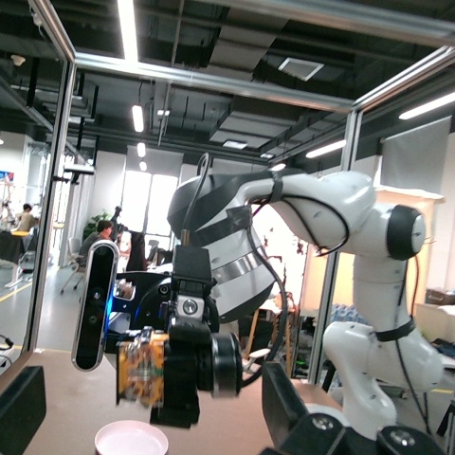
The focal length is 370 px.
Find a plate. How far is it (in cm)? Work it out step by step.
Location: (123, 436)
Endpoints: (95, 437), (166, 437)
Size in pixels = 166 − 95 = 71 px
Physical size ≈ 18.5 cm
Distance = focal length × physical size / size in pixels = 370 × 18.5 / 71 = 96.4 cm
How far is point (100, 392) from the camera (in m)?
1.208
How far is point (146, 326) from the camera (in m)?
0.294
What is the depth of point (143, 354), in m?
0.246
